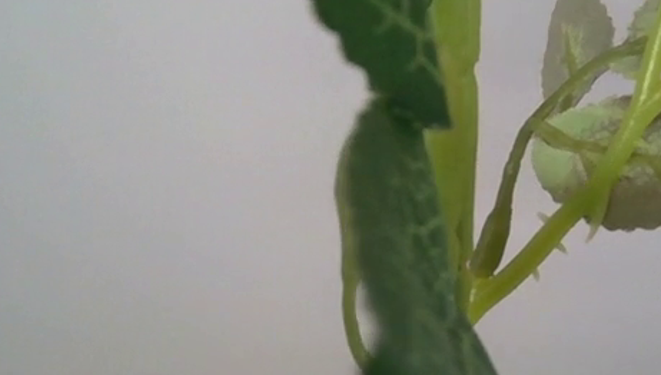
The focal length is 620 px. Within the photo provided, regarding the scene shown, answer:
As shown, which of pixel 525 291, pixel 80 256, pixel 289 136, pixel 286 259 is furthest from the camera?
pixel 80 256

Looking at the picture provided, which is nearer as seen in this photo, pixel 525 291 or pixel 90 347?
pixel 525 291

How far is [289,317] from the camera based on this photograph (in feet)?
1.749

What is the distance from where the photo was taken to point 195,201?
1.743 ft

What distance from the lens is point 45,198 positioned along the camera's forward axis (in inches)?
23.18

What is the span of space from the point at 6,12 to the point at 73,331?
0.292 m

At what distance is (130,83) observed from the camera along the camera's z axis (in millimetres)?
519

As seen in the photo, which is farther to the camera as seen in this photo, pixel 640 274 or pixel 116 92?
pixel 116 92

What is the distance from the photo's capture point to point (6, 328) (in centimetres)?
66.2

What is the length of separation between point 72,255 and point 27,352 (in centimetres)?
14.4

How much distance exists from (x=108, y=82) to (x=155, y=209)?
108mm

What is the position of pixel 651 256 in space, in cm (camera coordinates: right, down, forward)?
(22.5, 4.8, 40.0)

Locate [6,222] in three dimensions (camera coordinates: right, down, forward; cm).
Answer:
(-29.4, 3.4, 61.5)

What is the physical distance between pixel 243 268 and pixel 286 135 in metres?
0.127

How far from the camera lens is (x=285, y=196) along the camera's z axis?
19.59 inches

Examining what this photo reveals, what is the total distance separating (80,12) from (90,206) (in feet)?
0.533

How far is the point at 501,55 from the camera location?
15.87 inches

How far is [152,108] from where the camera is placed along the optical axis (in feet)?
1.701

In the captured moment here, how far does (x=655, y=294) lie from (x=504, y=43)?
0.208 meters

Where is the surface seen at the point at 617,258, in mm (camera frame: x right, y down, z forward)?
(204, 50, 410)

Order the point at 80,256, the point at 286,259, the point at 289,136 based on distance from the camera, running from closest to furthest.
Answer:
the point at 289,136 < the point at 286,259 < the point at 80,256

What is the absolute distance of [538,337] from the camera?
45.2 centimetres

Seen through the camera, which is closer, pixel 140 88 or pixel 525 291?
pixel 525 291
